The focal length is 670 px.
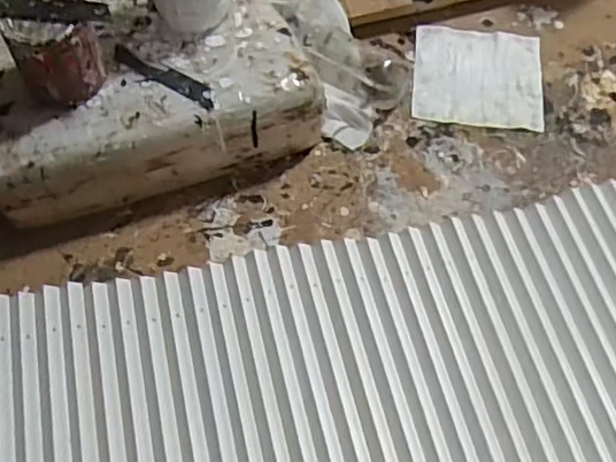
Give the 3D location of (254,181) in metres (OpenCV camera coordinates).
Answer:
(-0.050, -0.047, 0.619)

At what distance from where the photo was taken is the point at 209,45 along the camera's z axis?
22.31 inches

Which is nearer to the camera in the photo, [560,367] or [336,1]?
[560,367]

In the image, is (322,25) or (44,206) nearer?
(44,206)

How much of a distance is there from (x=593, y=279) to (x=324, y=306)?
0.613 feet

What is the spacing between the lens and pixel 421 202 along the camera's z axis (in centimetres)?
61.9

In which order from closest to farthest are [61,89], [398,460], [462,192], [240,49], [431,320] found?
[398,460] → [431,320] → [61,89] → [240,49] → [462,192]

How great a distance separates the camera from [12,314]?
441 mm

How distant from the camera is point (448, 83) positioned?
2.247 feet

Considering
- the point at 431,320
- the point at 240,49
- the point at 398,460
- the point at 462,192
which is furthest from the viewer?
the point at 462,192

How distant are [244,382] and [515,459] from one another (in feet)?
0.563

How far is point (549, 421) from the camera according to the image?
0.424 m

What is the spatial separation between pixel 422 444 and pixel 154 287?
0.202m

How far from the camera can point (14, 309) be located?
443 millimetres

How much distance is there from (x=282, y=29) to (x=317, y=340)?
28.6cm

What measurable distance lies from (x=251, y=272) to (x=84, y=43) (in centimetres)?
21.6

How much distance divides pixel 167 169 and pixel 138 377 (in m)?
0.207

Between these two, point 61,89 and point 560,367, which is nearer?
point 560,367

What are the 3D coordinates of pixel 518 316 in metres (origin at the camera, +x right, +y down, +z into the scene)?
(0.141, 0.057, 0.456)

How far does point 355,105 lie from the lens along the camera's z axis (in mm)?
667

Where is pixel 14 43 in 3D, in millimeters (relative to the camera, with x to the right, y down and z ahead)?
(-213, -136, 471)

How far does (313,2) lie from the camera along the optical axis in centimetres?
67.3

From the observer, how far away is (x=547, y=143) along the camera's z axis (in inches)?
26.02
